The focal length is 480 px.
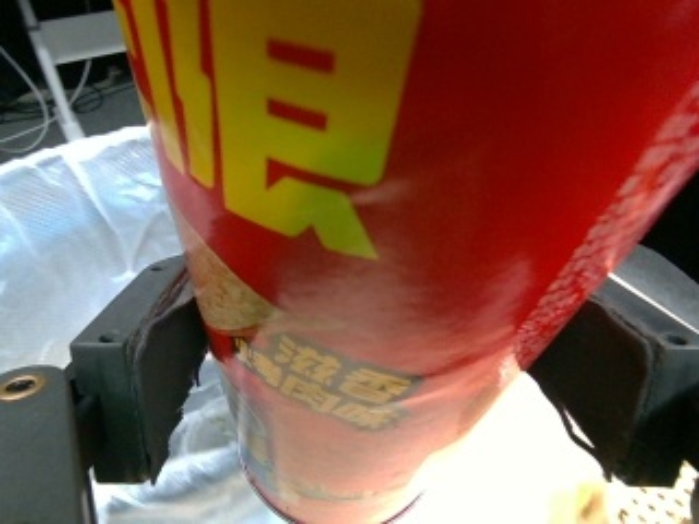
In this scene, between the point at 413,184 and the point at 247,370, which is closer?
the point at 413,184

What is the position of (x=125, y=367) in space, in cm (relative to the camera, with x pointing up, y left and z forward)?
(-1.5, 3.2, 6.7)

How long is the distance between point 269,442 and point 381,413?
0.084ft

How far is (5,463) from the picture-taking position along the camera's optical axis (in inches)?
1.99

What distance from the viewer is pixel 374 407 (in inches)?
2.67

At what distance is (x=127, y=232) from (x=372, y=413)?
0.32m

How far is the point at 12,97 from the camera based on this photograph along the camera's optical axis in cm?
179.3

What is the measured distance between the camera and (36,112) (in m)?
1.83

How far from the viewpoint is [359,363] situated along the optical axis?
2.38 inches

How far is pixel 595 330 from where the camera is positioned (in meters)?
0.08

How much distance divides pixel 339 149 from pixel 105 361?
0.05m

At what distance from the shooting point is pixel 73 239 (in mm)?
309

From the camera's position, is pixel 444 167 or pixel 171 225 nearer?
pixel 444 167

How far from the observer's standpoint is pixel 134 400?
0.07 m

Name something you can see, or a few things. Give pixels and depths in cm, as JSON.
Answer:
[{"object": "liner", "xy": [1, 252], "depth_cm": 26.9}, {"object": "can", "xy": [385, 219], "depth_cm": 4.4}]

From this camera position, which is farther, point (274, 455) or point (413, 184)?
point (274, 455)

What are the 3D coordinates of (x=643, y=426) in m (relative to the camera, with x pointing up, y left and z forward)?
(-0.025, -0.045, 0.075)

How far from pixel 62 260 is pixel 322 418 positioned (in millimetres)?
308
